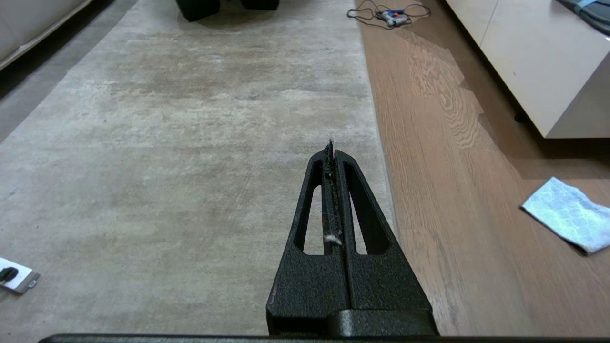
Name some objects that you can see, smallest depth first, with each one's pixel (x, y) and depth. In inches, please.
- white metal device: [25, 278], 30.4 in
- light blue cloth: [564, 208], 33.9 in
- white cabinet: [556, 65], 34.0 in
- gray rug: [155, 188], 38.7 in

